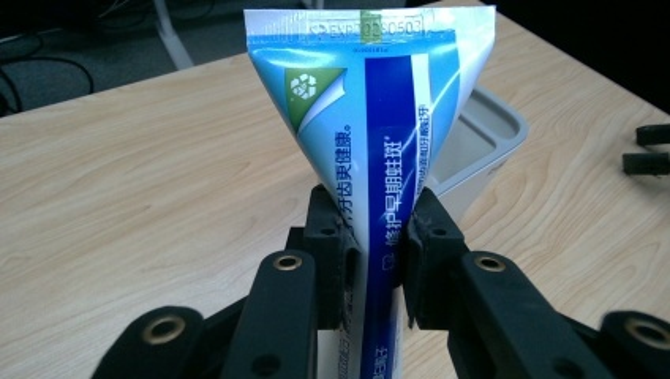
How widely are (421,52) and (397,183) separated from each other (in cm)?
3.2

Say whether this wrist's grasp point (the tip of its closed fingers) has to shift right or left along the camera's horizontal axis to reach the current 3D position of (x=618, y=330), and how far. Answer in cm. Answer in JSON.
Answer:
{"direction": "right", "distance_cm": 3.7}

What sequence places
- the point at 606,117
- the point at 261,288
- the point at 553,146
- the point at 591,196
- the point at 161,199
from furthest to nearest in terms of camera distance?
the point at 606,117 → the point at 553,146 → the point at 591,196 → the point at 161,199 → the point at 261,288

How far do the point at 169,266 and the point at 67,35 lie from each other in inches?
67.57

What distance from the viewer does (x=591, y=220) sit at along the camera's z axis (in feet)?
1.135

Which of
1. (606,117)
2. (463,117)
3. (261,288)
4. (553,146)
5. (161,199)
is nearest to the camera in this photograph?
(261,288)

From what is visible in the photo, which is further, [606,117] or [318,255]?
[606,117]

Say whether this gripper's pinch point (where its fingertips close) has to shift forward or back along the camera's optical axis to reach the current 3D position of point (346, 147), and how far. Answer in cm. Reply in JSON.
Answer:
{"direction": "back", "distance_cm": 3.0}

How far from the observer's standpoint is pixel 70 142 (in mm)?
337

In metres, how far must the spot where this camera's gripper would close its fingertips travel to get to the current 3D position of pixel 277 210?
0.213

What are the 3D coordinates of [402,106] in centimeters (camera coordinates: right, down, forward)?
(1.6, -2.0, 8.3)

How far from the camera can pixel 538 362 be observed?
4.8 cm

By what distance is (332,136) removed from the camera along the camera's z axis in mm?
84

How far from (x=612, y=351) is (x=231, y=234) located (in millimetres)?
277

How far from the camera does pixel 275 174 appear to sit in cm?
34.0

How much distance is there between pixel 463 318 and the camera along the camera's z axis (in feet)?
0.236

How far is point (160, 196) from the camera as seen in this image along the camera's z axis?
0.312 meters

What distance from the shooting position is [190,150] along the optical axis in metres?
0.346

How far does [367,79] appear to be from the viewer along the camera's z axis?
0.269ft

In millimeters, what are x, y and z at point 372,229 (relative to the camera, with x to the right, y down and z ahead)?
(9, 10, 87)

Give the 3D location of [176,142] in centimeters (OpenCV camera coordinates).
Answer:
(-16.3, -4.8, 35.1)

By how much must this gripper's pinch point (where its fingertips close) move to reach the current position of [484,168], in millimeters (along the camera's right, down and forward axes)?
(87, -22, 108)

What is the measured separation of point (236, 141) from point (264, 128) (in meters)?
0.035

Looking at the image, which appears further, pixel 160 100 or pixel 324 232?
pixel 160 100

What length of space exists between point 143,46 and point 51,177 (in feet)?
4.668

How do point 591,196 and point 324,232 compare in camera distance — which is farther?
point 591,196

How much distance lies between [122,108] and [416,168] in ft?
1.281
